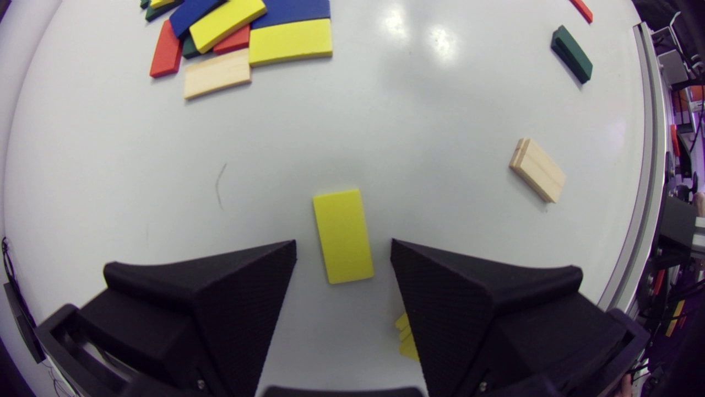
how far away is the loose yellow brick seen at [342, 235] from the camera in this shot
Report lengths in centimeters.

The camera is 11.1 centimeters from the loose yellow brick seen at [342, 235].

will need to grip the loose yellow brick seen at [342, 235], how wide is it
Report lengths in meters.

Somewhere near 0.021 meters.

